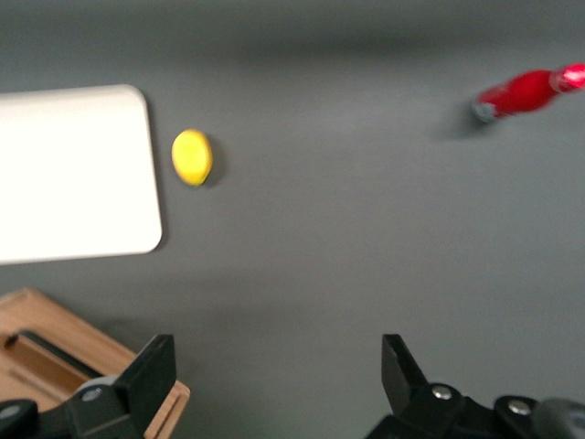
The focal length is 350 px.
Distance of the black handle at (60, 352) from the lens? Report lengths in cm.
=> 51.8 centimeters
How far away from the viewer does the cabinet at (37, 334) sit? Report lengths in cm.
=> 52.0 centimeters
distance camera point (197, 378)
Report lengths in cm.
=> 64.2 centimeters
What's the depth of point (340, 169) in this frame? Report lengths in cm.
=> 58.2 centimeters
